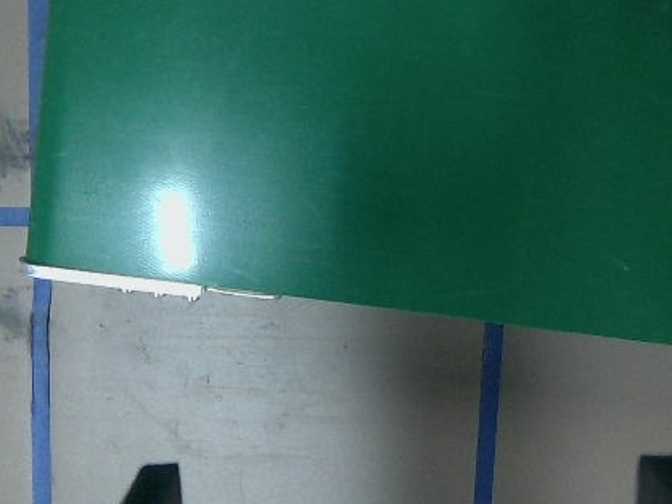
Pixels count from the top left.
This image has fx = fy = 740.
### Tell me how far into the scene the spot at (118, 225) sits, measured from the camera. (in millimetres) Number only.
321

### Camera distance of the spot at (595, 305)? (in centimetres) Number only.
32.7

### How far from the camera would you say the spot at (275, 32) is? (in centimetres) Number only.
31.0

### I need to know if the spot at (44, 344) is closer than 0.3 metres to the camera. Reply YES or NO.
NO

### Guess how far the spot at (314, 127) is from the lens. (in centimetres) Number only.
31.7

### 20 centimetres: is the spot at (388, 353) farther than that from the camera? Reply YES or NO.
YES

